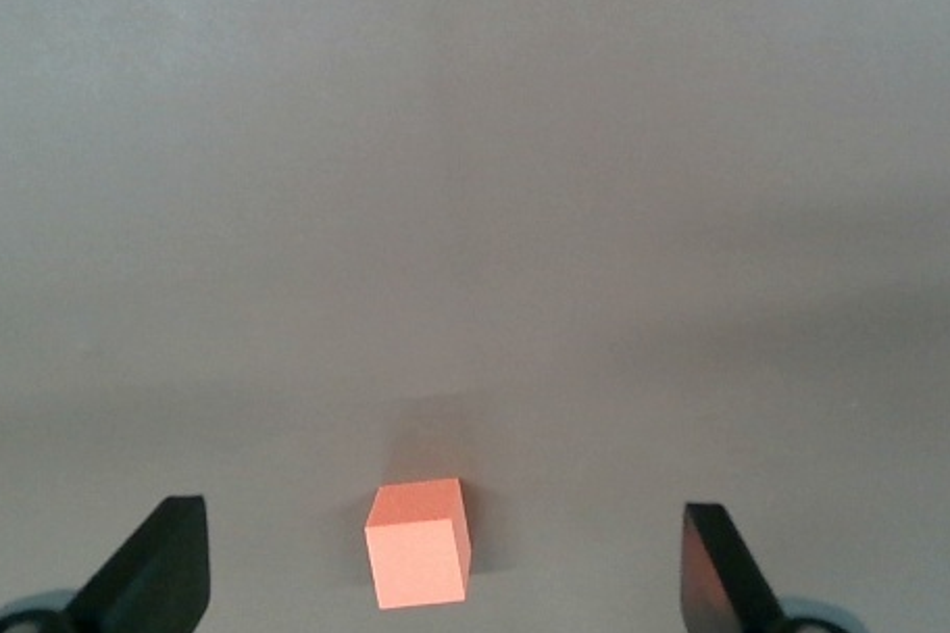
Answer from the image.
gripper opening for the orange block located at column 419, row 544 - 6.7 cm.
